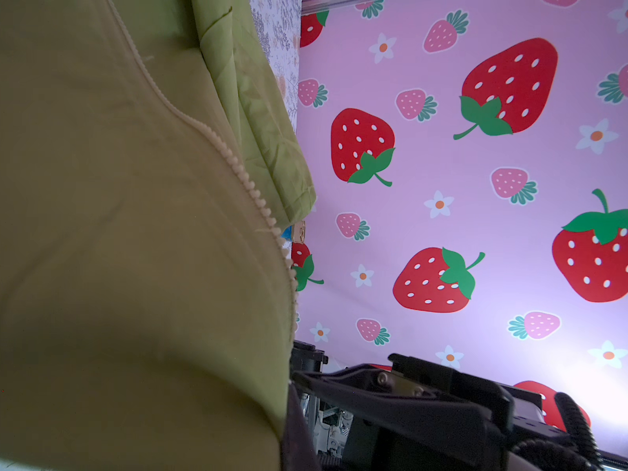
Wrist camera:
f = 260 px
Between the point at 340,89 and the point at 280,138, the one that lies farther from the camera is the point at 340,89.
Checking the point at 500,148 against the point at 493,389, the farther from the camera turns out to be the point at 500,148.
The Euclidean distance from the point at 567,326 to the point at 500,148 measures 41.4 centimeters.
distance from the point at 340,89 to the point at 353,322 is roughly 61.9 centimeters
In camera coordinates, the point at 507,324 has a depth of 71.2 centimeters.
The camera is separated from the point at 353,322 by 80.3 centimeters.
